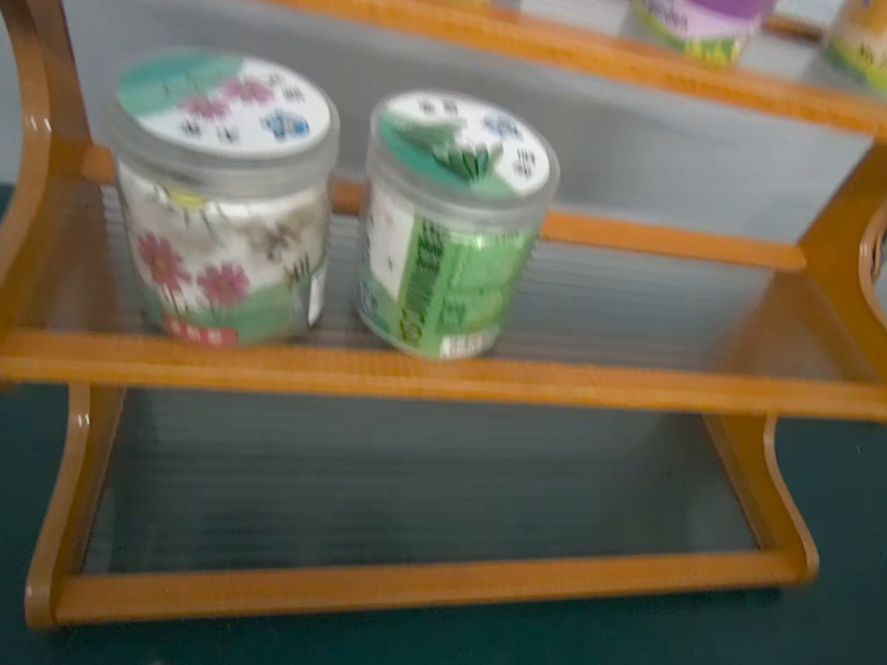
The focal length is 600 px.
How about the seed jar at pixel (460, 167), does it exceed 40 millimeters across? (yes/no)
Yes.
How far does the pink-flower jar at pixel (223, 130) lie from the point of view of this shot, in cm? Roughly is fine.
21
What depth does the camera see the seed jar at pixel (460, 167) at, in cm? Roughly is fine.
24
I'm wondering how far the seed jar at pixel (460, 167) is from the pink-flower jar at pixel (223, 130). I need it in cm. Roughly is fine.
9
